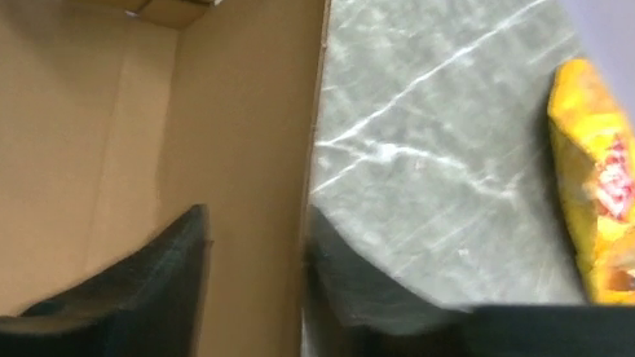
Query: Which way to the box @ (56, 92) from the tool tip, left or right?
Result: Left.
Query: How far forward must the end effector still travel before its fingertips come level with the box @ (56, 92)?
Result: 9.0 cm.
